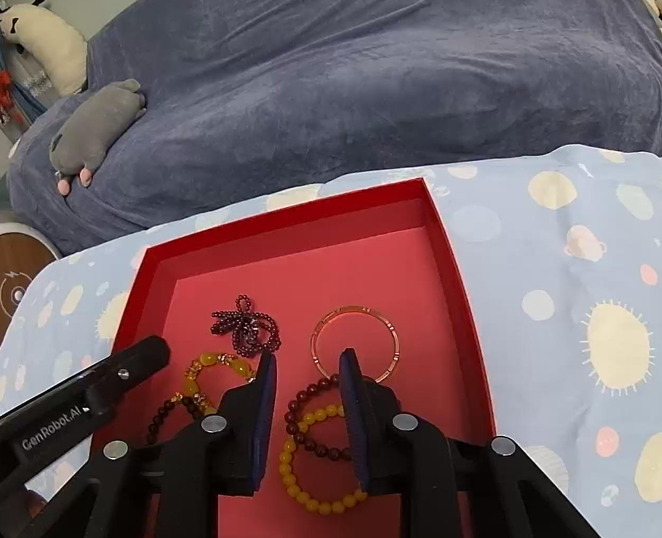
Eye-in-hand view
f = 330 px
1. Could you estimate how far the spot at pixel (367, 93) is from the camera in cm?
Approximately 60.7 cm
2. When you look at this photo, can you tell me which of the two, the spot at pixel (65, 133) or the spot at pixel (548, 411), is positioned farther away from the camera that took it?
The spot at pixel (65, 133)
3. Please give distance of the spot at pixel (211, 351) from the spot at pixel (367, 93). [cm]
Approximately 59.4 cm
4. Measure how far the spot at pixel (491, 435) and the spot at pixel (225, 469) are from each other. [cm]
Approximately 10.7 cm
